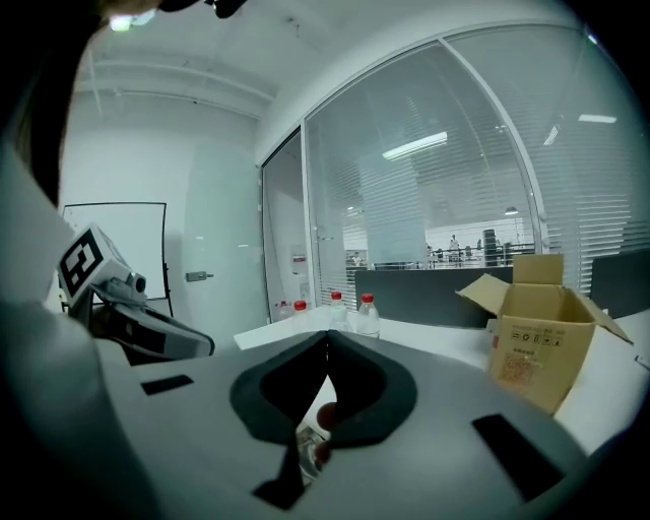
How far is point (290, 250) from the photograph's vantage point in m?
2.35

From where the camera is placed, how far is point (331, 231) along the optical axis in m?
1.03

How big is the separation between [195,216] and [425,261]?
1799 millimetres

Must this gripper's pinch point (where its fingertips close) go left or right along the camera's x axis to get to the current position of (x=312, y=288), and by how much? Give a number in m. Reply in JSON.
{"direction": "left", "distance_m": 0.100}

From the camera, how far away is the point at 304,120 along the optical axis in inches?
44.81

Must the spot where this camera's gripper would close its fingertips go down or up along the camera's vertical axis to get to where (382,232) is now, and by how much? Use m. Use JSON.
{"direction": "up", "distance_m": 0.173}

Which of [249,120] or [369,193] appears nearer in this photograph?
[369,193]

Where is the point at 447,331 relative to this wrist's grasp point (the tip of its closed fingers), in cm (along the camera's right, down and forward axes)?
(49.5, 26.0, 38.0)

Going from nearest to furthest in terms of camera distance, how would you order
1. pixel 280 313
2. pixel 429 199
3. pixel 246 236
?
pixel 429 199 < pixel 246 236 < pixel 280 313

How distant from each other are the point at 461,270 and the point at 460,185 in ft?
1.20

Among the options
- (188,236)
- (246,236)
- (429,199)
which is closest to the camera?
(429,199)

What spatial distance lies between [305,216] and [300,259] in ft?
3.97

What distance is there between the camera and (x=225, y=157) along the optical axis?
1434 millimetres

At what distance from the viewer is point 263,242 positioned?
1.81m

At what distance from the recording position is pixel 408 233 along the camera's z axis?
698 millimetres

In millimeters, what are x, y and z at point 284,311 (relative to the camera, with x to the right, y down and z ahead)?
(-593, 807, 2054)

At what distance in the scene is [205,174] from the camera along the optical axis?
1242 millimetres

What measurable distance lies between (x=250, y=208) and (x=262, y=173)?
22.96 inches

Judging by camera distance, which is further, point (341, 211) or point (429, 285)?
point (341, 211)

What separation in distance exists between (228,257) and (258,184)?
3.362 feet

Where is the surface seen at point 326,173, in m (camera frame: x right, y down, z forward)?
(-0.002, -0.582, 1.020)

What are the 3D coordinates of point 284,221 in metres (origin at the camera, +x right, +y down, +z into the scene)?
(-0.659, -0.512, 2.334)

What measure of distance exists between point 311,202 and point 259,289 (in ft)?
3.95

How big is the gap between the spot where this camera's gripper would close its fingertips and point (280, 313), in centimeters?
216.0

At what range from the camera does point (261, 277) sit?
1.74 metres

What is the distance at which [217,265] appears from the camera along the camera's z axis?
51.72 inches

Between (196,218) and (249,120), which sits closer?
(196,218)
